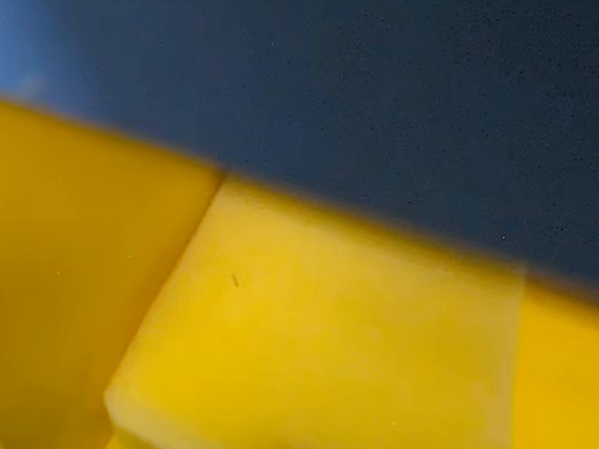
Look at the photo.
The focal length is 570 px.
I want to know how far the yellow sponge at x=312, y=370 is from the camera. about 11.7 cm
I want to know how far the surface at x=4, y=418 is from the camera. about 8.7 cm
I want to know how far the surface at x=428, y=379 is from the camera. about 11.9 cm
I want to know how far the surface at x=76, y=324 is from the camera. about 9.7 cm
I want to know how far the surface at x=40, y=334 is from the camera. about 8.8 cm
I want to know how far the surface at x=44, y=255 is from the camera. about 8.2 cm
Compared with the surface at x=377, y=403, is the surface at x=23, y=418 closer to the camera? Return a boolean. true
